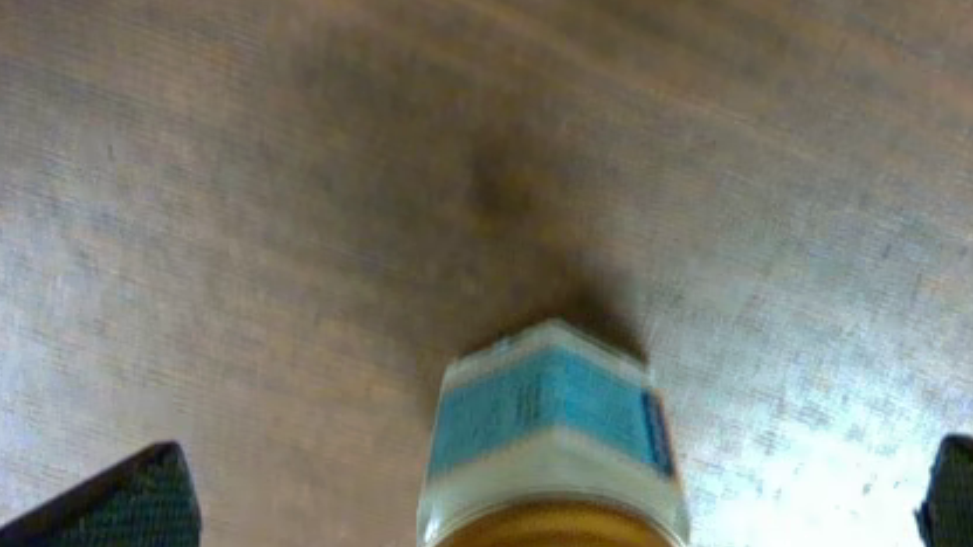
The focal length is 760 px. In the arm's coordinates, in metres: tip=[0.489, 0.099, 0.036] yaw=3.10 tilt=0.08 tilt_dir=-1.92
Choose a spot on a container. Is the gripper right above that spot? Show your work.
Container: at (553, 524)
Where the gripper would land: (560, 413)
Gap right in the picture ~ -0.002 m
Gap up in the picture ~ -0.006 m
Picture right, in the arm's axes = (cos(yaw), sin(yaw)) = (cos(3.10), sin(3.10)) = (-0.999, 0.042)
Picture up, in the arm's axes = (-sin(yaw), cos(yaw)) = (-0.042, -0.999)
Move = gap right * picture right + gap up * picture up = -0.002 * (-0.999, 0.042) + (-0.006) * (-0.042, -0.999) = (0.002, 0.006) m
Goal = tip + move = (0.489, 0.099) + (0.002, 0.006) = (0.491, 0.105) m
Distance to move = sqrt(0.002**2 + 0.006**2) = 0.006 m
Lined up (within 0.02 m)? 0.006 < 0.02, so yes
